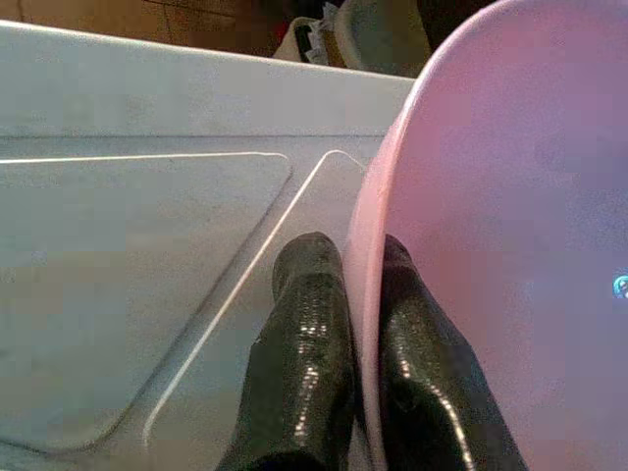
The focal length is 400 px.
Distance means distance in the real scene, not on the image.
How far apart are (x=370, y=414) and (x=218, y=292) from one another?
47mm

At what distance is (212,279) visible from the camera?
0.09m

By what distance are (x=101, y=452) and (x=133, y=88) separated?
0.08 meters

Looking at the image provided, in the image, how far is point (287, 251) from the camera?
9.7 cm

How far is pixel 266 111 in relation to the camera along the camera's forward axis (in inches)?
4.33

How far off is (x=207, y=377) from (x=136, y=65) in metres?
0.07

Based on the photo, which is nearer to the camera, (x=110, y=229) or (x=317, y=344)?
(x=317, y=344)

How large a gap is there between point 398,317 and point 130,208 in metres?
0.06

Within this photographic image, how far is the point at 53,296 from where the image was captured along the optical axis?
0.08 m

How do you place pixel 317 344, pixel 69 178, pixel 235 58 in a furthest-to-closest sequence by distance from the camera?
pixel 235 58 → pixel 69 178 → pixel 317 344

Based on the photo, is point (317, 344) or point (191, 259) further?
point (191, 259)

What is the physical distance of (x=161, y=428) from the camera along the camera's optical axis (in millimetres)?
84

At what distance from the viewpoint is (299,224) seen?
4.31 inches

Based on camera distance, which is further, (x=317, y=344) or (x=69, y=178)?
(x=69, y=178)

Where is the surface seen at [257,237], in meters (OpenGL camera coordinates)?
(-0.014, -0.002, -0.101)

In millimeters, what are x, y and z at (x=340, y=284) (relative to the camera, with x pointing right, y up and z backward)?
(5, -10, -73)

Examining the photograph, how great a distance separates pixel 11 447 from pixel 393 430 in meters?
0.07

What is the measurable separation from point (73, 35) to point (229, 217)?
0.05 metres

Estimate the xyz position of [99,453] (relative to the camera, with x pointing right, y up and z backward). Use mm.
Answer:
(-42, -44, -77)

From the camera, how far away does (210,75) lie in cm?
10.0

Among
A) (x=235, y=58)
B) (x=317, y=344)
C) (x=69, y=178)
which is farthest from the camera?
(x=235, y=58)

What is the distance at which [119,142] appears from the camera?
8.6 cm

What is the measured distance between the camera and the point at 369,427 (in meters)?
0.06
